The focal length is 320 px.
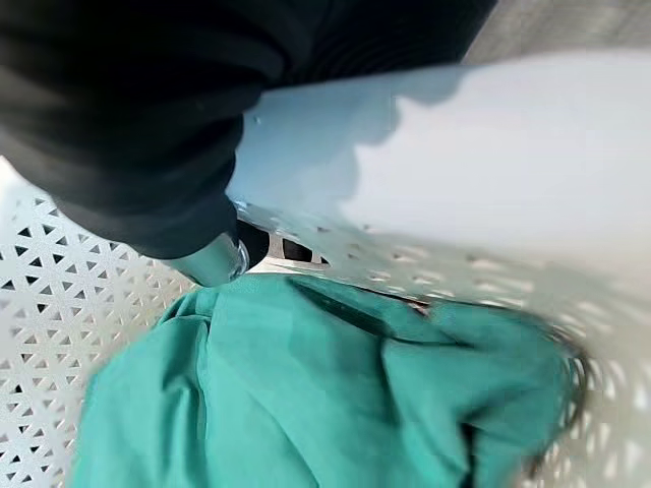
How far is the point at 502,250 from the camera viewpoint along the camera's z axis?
2.08 inches

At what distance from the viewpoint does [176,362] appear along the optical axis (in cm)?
15.3

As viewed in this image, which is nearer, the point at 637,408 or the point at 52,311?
the point at 637,408

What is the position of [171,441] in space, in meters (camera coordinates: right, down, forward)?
(-0.057, 0.076, 0.134)

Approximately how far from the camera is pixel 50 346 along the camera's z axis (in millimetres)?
180

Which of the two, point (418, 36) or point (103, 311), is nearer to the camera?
point (418, 36)

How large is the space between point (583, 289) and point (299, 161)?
0.187 ft

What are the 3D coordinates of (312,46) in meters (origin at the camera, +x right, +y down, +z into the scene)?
(0.001, -0.040, 0.060)

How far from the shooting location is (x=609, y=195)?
4.1 cm

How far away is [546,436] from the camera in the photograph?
0.10 m

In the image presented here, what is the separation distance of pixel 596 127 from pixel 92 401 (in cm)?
21.1

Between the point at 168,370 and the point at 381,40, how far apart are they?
153mm

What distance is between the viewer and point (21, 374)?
17.4 centimetres

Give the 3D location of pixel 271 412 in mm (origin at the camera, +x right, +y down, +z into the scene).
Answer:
(-14, 56, 118)

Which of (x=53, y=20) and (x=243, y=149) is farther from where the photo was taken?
(x=243, y=149)

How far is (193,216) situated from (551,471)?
0.14 meters

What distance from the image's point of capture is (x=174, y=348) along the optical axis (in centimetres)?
15.5

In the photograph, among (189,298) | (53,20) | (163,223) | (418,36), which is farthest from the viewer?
(189,298)

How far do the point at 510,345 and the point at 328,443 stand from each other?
6.6 cm

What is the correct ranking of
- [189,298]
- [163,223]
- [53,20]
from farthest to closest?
[189,298], [163,223], [53,20]

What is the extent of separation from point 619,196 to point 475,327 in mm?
73

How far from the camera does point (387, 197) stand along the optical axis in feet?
0.18

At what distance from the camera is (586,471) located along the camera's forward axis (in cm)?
9.3
